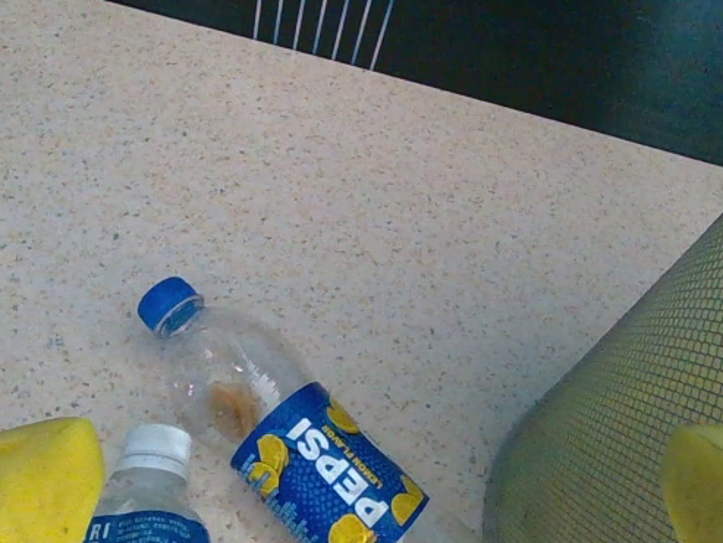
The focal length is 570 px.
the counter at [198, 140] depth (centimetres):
42.4
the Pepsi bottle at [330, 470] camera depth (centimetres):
25.4
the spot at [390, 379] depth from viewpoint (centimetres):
35.1
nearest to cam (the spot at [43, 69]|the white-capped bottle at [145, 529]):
white-capped bottle at [145, 529]
